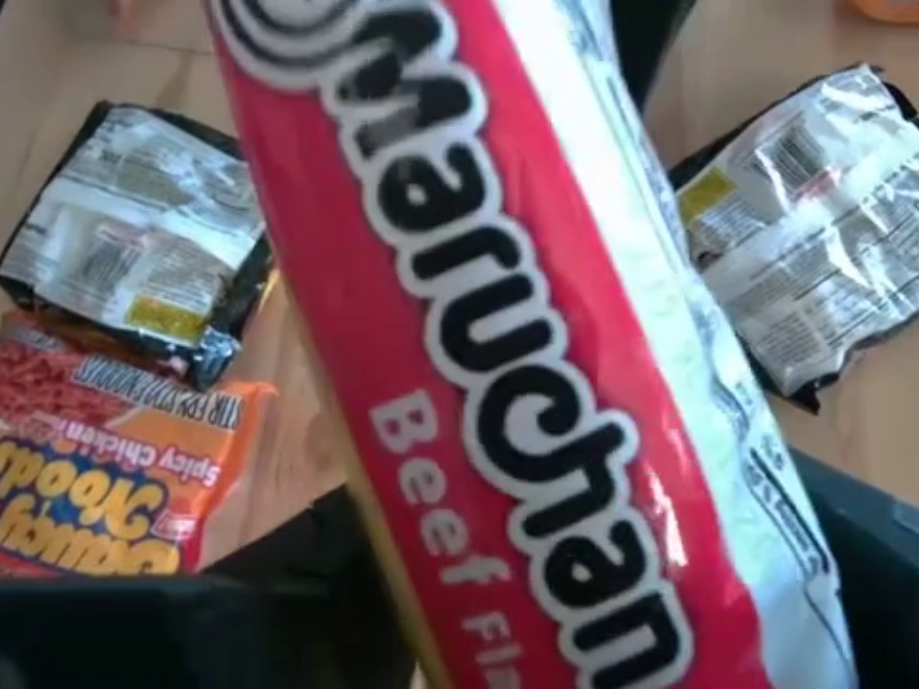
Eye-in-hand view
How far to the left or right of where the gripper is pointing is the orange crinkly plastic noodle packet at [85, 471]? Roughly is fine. 8 inches left
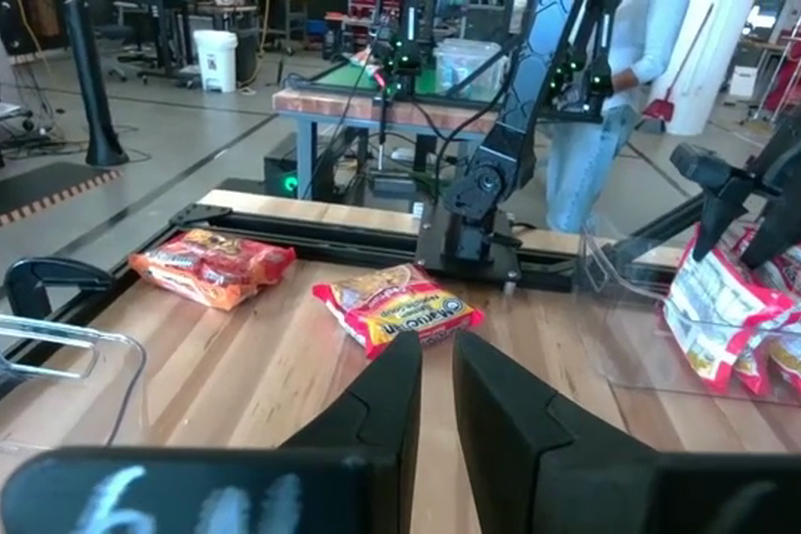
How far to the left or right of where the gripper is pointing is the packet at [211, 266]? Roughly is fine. 8 inches left
